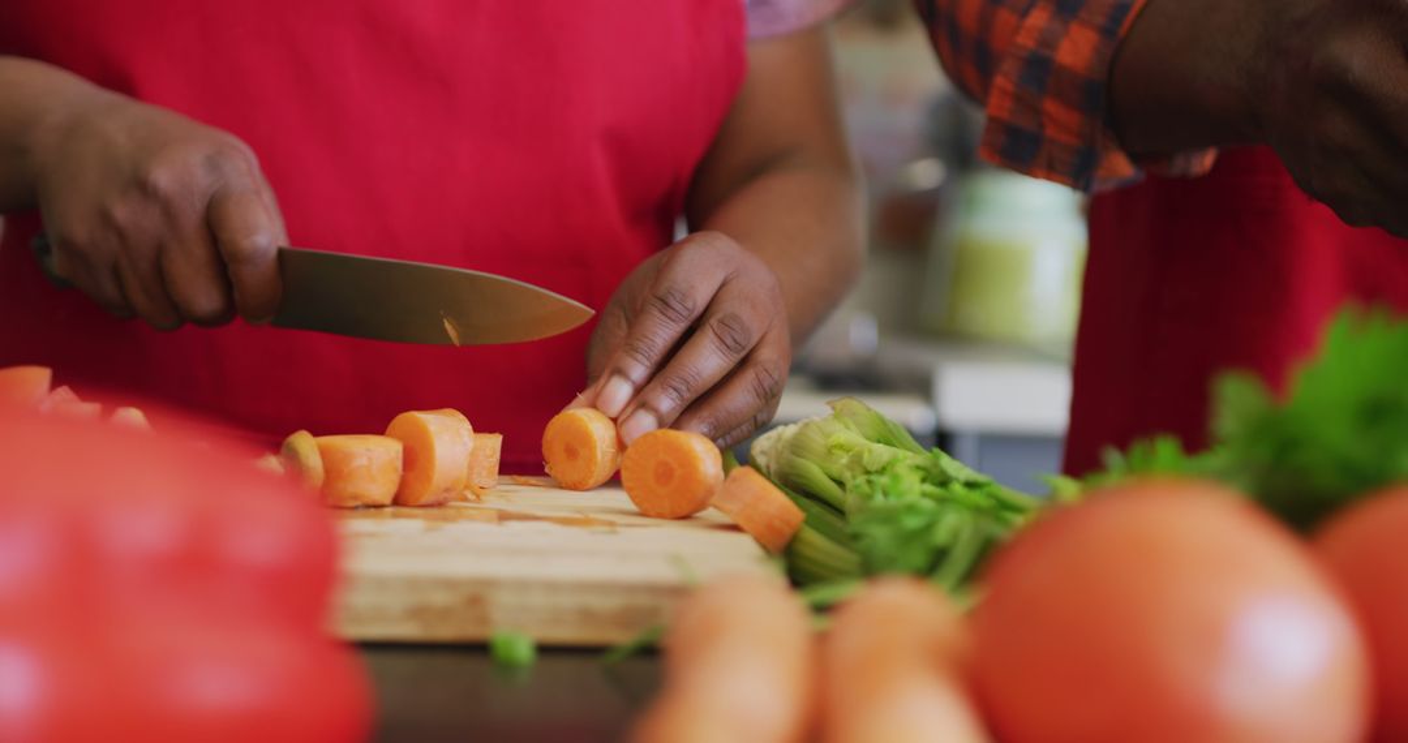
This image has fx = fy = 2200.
Roughly how long would you say the knife at 404,301 is?
A: 16 centimeters
B: 64 centimeters
C: 32 centimeters
D: 8 centimeters
Answer: C
is the carrot at 433,455 thinner than 2 centimeters across
A: Yes
B: No
Answer: B
Which of the wooden cutting board at 526,567 or the knife at 404,301 is the shorter distance from the camera?
A: the wooden cutting board
B: the knife
Answer: A
